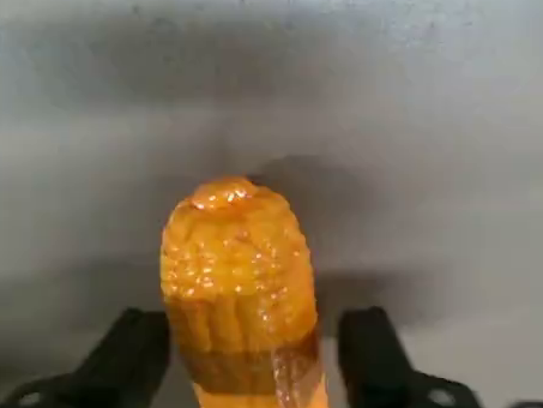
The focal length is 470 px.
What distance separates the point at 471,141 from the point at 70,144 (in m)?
0.13

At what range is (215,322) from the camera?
0.414 feet

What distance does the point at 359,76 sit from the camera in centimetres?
14.5

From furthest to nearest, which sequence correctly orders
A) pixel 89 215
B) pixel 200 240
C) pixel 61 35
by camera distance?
1. pixel 89 215
2. pixel 61 35
3. pixel 200 240

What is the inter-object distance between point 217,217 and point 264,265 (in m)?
0.02

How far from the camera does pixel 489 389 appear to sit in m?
0.19

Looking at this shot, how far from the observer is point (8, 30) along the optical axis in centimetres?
14.4

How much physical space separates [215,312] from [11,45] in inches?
4.16

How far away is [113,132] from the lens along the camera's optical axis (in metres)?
0.15

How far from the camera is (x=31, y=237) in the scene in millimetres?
168

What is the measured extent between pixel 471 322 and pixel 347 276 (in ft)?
0.17

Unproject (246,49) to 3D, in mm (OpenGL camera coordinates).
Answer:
(-8, 49, -144)

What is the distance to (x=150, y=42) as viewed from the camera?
14.4cm

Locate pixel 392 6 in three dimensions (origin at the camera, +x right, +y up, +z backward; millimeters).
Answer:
(37, 61, -138)

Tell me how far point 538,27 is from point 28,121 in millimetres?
167

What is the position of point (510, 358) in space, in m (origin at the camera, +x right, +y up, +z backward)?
(0.094, -0.060, -0.182)

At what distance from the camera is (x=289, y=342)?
13.0cm

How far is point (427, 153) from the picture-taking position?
15.4cm

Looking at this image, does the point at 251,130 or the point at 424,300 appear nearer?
the point at 251,130

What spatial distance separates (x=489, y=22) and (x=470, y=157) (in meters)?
0.04

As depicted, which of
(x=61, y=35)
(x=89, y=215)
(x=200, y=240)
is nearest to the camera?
(x=200, y=240)

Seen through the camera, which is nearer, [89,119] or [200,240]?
[200,240]

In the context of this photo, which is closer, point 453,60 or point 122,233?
point 453,60
